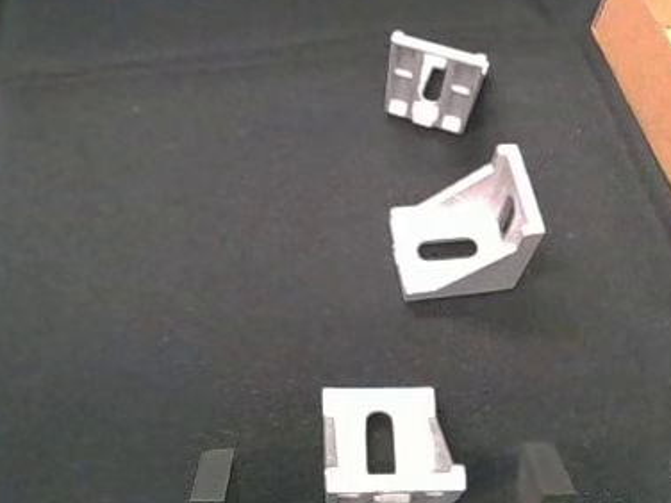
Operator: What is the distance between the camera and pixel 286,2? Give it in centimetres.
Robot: 32.1
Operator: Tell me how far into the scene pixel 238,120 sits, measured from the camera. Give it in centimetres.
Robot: 28.5
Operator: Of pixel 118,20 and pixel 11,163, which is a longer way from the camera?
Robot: pixel 118,20
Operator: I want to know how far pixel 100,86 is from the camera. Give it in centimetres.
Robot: 29.2
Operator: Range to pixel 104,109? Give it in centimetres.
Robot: 28.5
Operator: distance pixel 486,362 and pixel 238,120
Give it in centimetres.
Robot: 13.7
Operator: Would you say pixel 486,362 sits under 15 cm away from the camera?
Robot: no
